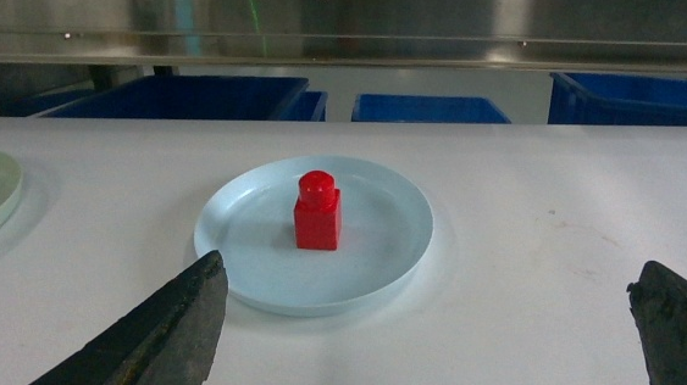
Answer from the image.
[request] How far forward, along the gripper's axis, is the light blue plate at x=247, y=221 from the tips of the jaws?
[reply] Close to 24.4 cm.
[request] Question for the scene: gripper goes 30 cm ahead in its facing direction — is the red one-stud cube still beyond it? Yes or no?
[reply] no
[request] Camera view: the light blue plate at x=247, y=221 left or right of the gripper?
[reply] Going by the photo, left.
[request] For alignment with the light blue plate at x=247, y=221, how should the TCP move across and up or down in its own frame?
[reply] It's 12.8 cm to the left and 17.4 cm down.
